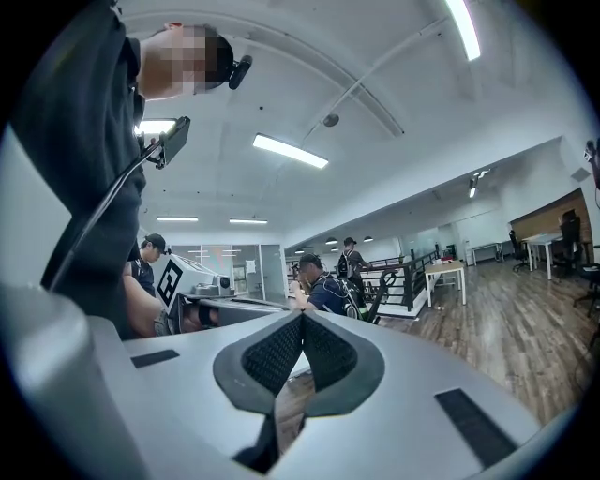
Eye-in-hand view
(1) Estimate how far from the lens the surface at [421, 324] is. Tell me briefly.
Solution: 165 centimeters from the camera.
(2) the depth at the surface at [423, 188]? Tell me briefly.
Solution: Close to 190 centimeters.
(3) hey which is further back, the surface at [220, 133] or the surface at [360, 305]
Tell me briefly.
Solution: The surface at [220, 133] is the farther one.
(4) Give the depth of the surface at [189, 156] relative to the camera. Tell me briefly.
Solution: The depth is 229 centimeters.
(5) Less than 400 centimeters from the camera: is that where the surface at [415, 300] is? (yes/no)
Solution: Yes
